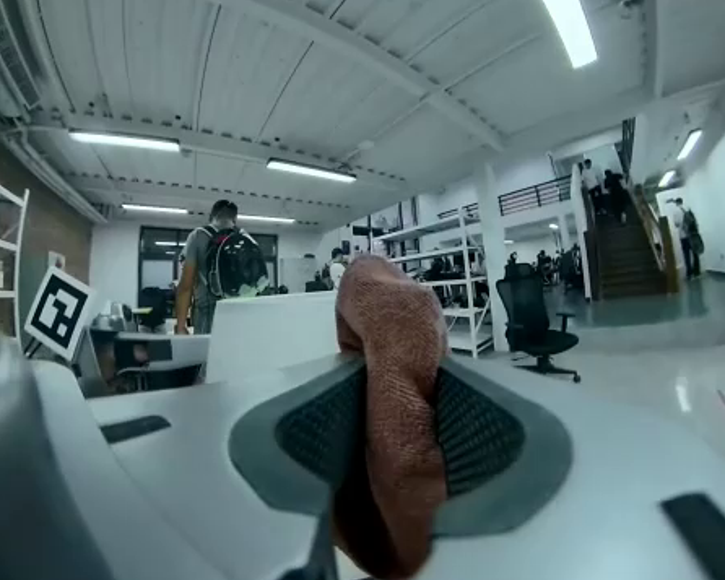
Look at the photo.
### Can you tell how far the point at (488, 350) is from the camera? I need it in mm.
~3059 mm.

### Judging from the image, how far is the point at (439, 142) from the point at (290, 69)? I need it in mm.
~2110 mm.

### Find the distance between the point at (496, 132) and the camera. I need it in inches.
~94.6 in.

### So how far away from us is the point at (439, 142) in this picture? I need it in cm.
~277.8 cm.

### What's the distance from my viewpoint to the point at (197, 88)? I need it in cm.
~161.5 cm.

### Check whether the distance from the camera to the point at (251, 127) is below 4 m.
Yes.

